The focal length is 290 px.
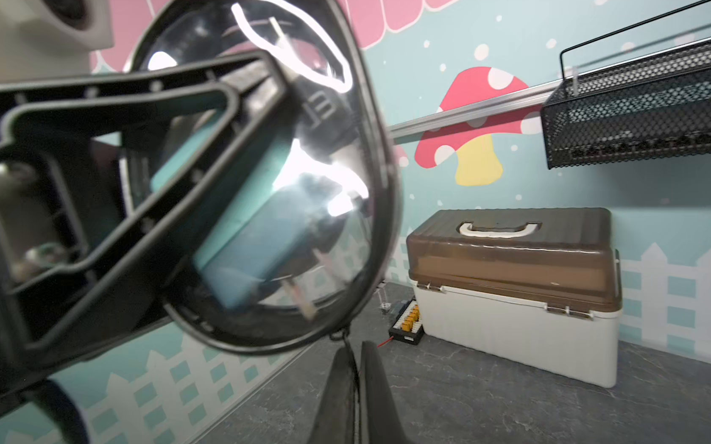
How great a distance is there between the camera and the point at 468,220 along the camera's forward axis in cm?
58.8

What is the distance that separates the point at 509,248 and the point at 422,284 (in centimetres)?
17.9

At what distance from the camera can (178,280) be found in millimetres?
80

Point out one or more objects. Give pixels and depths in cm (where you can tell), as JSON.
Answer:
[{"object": "brown-lidded box", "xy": [512, 243], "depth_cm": 46.2}, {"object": "teal adapter", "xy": [252, 232], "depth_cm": 7.5}, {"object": "black-rimmed pouch", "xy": [362, 137]}]

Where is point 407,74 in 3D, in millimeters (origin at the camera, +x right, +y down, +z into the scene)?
(126, -338, 681)

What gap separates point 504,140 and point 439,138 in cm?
14.6

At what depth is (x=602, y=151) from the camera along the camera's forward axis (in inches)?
13.59

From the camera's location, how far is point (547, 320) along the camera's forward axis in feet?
1.46

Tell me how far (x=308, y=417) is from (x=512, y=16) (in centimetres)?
76.8

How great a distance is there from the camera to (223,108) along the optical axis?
0.08m

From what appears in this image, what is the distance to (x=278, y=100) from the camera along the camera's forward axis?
0.07 meters

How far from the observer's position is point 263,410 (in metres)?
0.56

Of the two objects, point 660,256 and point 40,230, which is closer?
point 40,230

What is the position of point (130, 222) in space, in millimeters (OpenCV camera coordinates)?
(-52, 0, 66)

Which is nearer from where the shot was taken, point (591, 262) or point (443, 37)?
point (591, 262)

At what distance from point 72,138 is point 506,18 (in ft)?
2.14

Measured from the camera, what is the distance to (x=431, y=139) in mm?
692

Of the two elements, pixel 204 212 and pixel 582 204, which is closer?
pixel 204 212
